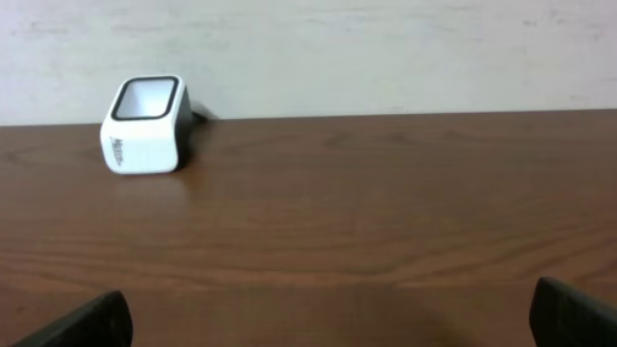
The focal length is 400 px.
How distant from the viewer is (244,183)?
0.457m

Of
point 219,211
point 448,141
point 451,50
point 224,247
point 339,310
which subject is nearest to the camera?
point 339,310

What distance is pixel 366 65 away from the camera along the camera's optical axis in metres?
0.571

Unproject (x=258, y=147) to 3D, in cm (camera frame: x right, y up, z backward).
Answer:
(-6.5, 3.4, -53.2)

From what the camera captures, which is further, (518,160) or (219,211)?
(518,160)

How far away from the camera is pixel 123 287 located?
330 mm

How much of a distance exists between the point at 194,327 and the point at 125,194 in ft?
0.729

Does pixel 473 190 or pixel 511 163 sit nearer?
pixel 473 190

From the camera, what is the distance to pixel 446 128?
0.554 meters

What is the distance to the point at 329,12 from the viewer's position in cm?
53.8

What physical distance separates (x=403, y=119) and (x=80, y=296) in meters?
0.455

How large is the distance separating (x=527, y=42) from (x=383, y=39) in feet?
0.662

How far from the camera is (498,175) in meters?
0.442

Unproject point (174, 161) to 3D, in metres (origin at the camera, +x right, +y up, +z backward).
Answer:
(-0.158, 0.014, -0.477)

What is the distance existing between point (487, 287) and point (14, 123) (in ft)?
2.339

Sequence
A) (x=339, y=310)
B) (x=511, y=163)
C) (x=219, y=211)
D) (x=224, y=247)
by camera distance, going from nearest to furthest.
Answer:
1. (x=339, y=310)
2. (x=224, y=247)
3. (x=219, y=211)
4. (x=511, y=163)

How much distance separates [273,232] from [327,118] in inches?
10.73

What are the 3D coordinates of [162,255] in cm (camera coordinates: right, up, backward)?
(-13.1, -7.4, -36.0)

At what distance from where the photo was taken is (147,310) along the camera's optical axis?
1.007ft

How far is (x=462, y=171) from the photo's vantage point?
0.454 metres

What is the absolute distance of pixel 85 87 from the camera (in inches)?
23.83

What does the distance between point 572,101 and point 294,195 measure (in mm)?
462

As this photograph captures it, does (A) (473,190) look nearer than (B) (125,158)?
Yes
